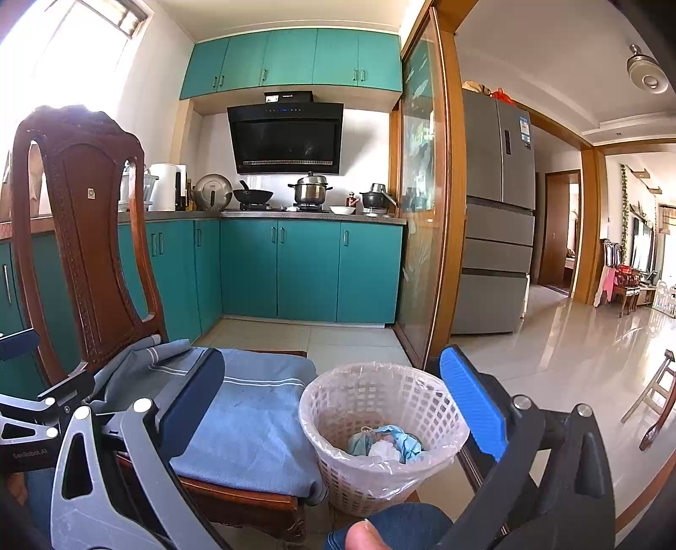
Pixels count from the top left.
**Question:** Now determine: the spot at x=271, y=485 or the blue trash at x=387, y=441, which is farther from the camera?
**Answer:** blue trash at x=387, y=441

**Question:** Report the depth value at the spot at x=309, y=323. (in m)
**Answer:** 1.874

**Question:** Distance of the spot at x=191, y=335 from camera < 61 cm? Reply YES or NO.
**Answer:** NO

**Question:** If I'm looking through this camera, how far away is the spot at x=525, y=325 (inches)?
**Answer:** 75.0

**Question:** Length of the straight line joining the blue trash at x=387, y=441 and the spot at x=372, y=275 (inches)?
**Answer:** 55.7

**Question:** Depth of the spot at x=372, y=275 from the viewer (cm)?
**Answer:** 179.6

